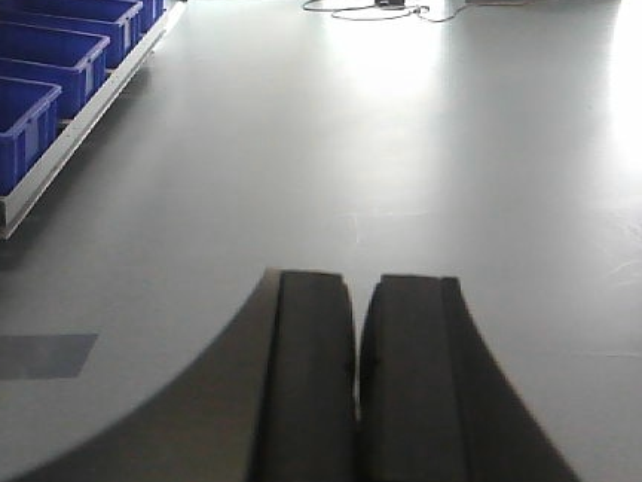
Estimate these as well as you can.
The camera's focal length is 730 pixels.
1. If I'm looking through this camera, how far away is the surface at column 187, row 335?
Its depth is about 5.3 ft.
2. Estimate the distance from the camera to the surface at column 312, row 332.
That's 0.4 ft.
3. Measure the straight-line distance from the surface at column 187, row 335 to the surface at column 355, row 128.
It's about 3.8 ft.
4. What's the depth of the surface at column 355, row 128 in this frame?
Roughly 8.3 ft.
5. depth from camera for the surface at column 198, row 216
The depth is 6.7 ft.
